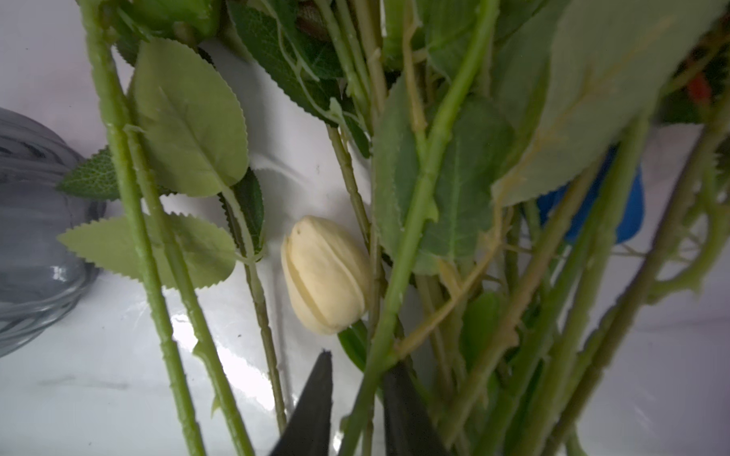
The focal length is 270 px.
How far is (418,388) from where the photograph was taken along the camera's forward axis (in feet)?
0.340

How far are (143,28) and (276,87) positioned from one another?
0.167 ft

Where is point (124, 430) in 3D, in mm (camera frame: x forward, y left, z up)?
(125, 112, -88)

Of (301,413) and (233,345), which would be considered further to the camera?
(233,345)

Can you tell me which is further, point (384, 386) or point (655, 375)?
point (655, 375)

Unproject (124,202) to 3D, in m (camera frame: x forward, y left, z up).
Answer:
(0.077, 0.071, 0.007)

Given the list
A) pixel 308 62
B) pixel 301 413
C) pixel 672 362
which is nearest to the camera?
pixel 301 413

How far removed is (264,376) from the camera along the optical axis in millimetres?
124

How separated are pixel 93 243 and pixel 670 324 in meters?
0.218

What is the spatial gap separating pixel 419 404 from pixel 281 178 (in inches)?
3.90

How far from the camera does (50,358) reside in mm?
127

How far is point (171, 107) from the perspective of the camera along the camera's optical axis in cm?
8.4

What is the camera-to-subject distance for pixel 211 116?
91 mm

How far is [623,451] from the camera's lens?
121 mm

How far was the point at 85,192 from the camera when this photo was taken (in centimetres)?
8.2

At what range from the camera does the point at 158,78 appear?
0.267 ft

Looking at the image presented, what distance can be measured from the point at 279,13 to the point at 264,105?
4.5 centimetres

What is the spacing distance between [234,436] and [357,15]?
0.131m

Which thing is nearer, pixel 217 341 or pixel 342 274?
pixel 342 274

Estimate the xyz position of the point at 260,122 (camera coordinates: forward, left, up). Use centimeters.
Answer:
(12.6, 5.0, 4.7)

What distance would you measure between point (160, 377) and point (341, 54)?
153mm

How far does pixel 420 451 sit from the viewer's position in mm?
60

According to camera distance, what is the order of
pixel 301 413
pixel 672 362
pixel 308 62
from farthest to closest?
pixel 672 362 > pixel 308 62 > pixel 301 413
